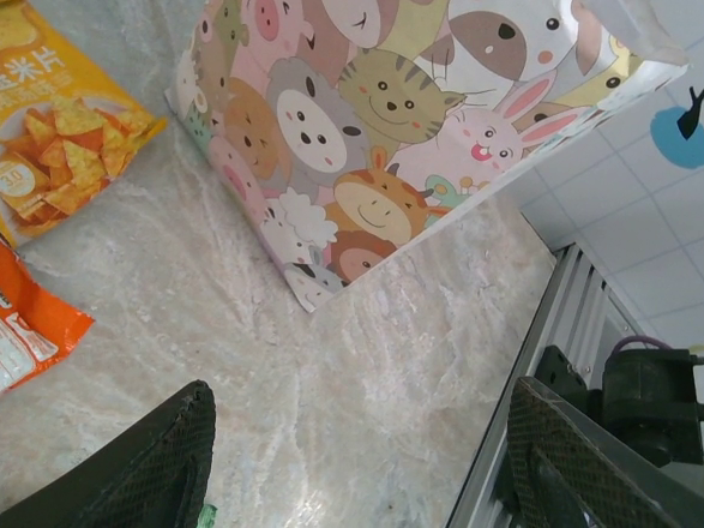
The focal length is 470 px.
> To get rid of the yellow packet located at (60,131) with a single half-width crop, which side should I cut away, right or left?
left
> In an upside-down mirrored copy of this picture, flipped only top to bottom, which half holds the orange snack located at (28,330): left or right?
left
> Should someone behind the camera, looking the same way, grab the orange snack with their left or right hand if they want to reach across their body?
right
